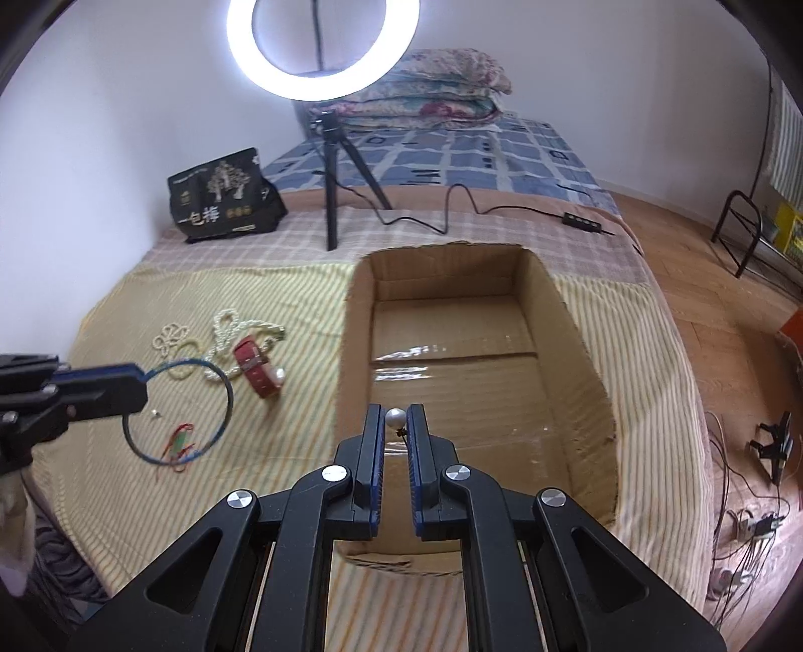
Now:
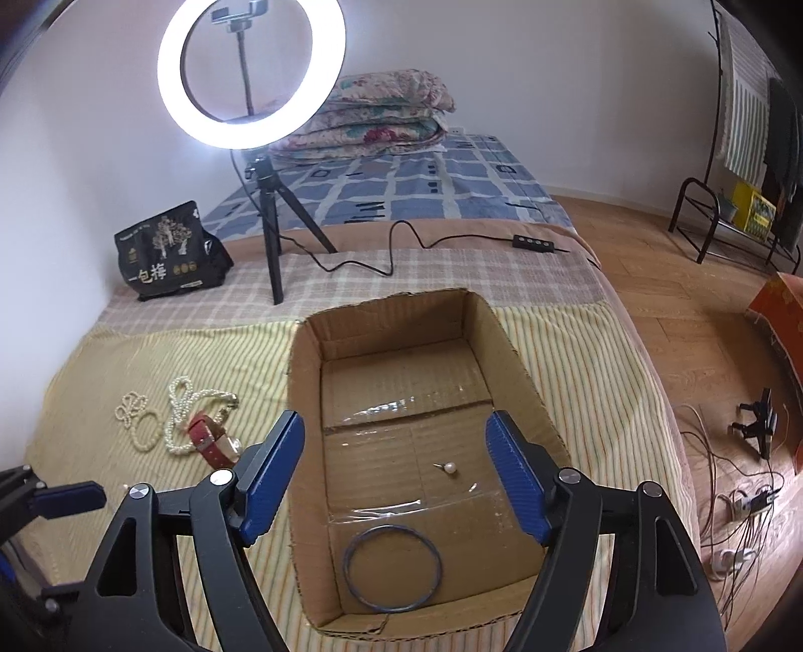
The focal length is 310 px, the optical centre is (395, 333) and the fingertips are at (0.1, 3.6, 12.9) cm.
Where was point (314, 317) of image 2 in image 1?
[374, 254]
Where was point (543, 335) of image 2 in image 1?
[587, 303]
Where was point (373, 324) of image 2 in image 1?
[429, 269]
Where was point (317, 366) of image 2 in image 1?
[370, 304]
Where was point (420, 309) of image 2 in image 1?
[475, 260]
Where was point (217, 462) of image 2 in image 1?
[260, 384]
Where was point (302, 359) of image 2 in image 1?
[357, 293]
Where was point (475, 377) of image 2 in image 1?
[521, 330]
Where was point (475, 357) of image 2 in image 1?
[522, 313]
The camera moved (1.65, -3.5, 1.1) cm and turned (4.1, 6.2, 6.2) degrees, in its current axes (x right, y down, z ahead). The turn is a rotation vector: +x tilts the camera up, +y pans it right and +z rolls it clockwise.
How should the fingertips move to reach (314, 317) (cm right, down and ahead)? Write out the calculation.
In image 1: (374, 254)
Lens distortion: small
Without the rotation = (374, 254) rotated by (-4.1, -6.2, -6.2) degrees = (333, 281)
Parallax in y = 281 - 317 = -36 px
Pixels from centre = 281 - 333 = -52 px
Depth = (focal length * move down - pixels from centre * move ahead) / parallax = (310 * (-3.5) - (-52) * 1.1) / (-36) = (-1085 - (-57.2)) / (-36) = -1027.8 / (-36) = 28.5 cm
Right of the camera: about -7.7 cm
Down from the camera: about -1.6 cm
From the fingertips = (right, down, depth) - fingertips = (-7.7, -1.6, 28.5) - (0.1, 3.6, 12.9) = (-7.8, -5.2, 15.6) cm
Would the fingertips close on that exact spot? no
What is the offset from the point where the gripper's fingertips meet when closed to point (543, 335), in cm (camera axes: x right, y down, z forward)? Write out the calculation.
In image 1: (587, 303)
Lens distortion: too large to triangulate
Depth: about 31.0 cm
Right of the camera: about 16.2 cm
Down from the camera: about 0.2 cm
From the fingertips = (right, down, depth) - fingertips = (16.2, 0.2, 31.0) - (0.1, 3.6, 12.9) = (16.1, -3.4, 18.1) cm
Would the fingertips close on that exact spot? no
